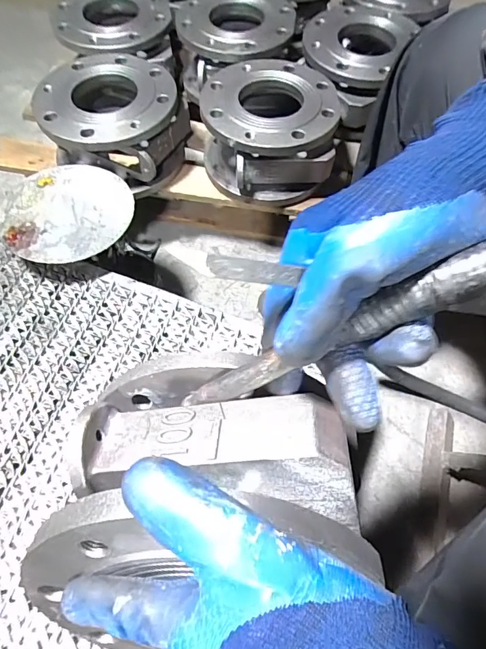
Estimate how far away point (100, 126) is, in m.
0.613
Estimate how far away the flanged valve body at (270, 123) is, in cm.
69.6
